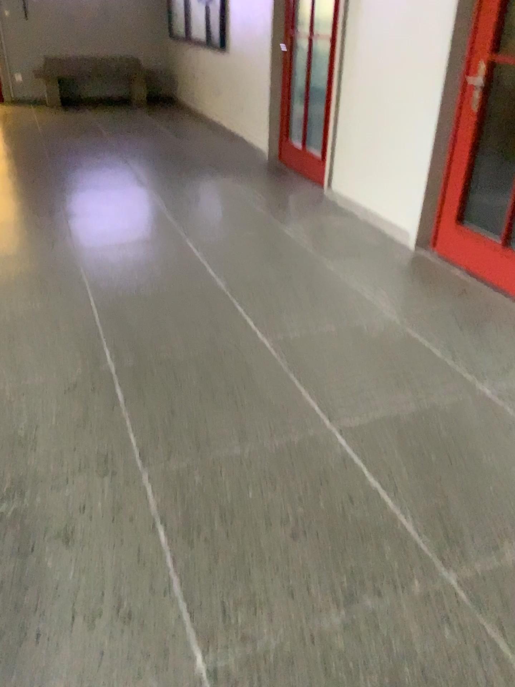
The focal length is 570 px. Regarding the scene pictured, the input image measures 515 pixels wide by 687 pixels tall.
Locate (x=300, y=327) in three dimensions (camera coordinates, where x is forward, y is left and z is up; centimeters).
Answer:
(269, -21, 4)

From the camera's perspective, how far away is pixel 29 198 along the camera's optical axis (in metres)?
4.33

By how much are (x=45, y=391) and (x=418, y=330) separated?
167 cm

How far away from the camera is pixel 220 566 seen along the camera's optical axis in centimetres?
153

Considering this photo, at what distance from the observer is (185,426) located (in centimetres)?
204

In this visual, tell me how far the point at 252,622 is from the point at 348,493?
53 centimetres

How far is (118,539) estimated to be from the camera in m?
1.61

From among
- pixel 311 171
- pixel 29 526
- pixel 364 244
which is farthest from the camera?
pixel 311 171

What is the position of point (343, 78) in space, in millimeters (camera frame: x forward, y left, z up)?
(4148, -634, 1882)

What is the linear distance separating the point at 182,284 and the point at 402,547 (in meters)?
1.88

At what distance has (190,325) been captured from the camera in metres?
2.68

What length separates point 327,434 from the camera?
79.4 inches

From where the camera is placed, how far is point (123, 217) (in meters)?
3.99

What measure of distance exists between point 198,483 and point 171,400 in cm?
45

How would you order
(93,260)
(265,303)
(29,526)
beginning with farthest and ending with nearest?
(93,260)
(265,303)
(29,526)

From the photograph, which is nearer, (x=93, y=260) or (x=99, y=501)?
(x=99, y=501)

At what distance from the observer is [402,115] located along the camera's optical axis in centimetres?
355

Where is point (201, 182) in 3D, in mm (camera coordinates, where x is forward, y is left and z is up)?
(4785, 465, 1291)

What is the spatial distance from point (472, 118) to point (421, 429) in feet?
6.87

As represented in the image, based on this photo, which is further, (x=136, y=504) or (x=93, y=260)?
(x=93, y=260)

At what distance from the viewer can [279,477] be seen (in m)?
1.83

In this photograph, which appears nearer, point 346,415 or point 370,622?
point 370,622

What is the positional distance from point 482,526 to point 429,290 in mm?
1643
